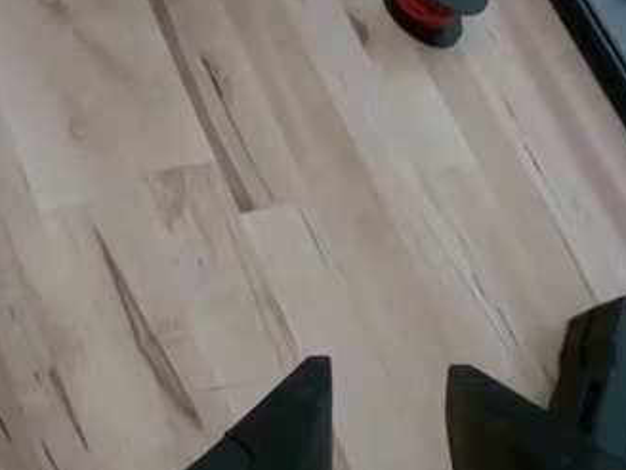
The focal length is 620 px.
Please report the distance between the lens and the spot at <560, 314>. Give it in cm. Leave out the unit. 38
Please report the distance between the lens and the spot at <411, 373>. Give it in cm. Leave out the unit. 31
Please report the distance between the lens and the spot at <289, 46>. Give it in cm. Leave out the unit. 38
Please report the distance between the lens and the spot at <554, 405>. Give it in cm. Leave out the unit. 33
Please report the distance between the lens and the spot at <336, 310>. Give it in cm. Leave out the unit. 31
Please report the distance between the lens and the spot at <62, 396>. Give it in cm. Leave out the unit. 24
